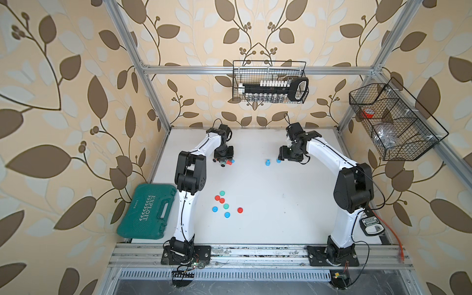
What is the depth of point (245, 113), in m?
1.171
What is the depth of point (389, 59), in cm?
86.2
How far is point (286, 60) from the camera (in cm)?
91.2
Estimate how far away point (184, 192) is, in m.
0.622
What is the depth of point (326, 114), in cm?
117.6
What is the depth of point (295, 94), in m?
0.876
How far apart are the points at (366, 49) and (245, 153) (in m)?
0.797
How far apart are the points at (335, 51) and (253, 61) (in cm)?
40.1
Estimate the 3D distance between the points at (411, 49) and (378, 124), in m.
0.350
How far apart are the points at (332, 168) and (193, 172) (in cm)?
44.7
